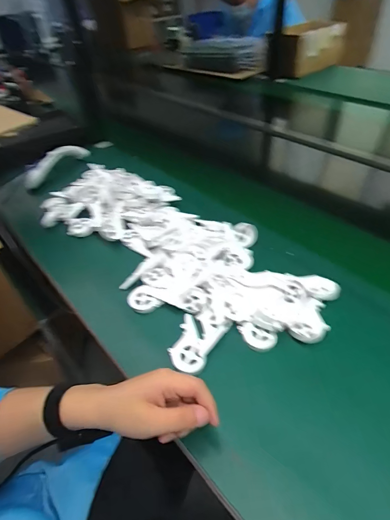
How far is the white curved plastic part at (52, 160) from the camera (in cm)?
86.4
